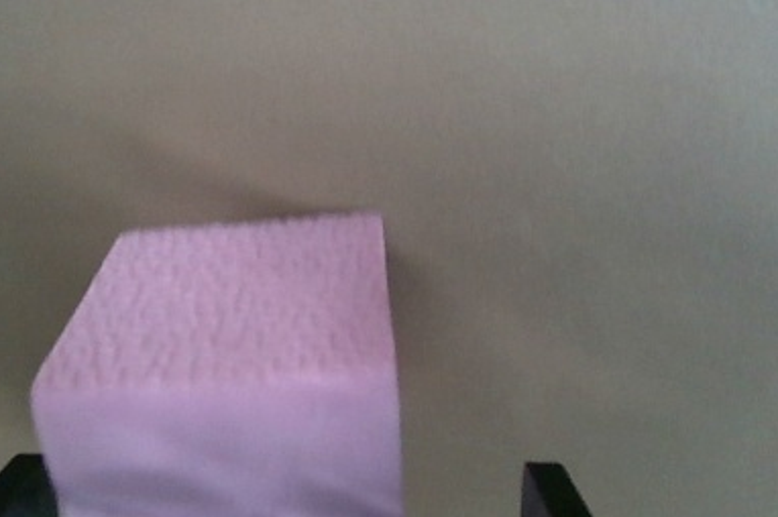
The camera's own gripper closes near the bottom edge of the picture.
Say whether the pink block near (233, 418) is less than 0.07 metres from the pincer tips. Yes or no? yes
